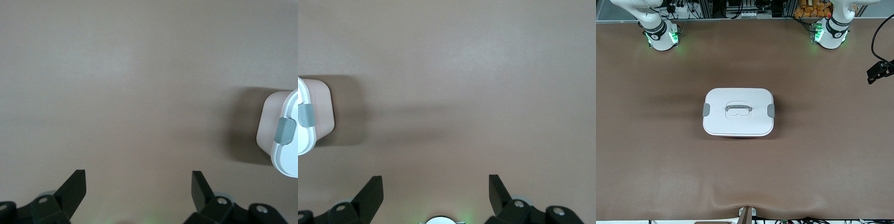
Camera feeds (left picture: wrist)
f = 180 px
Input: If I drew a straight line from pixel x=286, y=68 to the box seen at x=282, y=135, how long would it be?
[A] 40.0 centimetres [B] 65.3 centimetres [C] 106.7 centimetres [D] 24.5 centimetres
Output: D
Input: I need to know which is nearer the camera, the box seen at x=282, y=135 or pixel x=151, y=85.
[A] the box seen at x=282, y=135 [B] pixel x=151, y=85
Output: A
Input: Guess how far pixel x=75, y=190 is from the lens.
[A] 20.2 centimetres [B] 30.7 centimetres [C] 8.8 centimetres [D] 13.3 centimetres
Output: D
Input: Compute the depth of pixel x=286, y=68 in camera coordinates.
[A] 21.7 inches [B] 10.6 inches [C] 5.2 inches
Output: A
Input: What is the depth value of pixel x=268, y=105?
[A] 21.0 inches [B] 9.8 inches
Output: A
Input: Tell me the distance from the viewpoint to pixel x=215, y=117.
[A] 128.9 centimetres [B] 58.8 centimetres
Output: B
